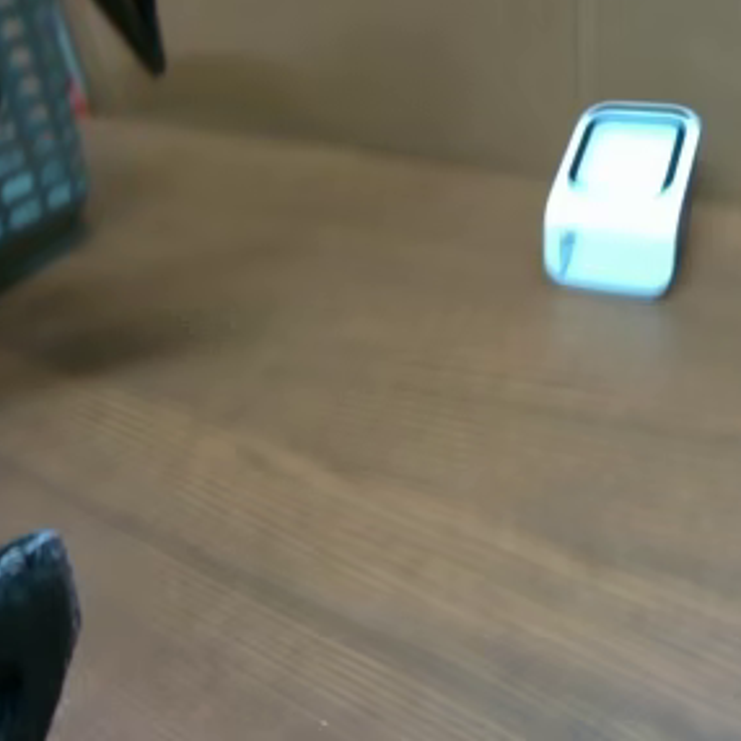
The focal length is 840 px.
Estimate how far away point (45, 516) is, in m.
0.437
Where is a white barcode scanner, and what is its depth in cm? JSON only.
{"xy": [615, 213], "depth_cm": 55.1}
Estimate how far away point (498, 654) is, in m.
0.346
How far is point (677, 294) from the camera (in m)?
0.570
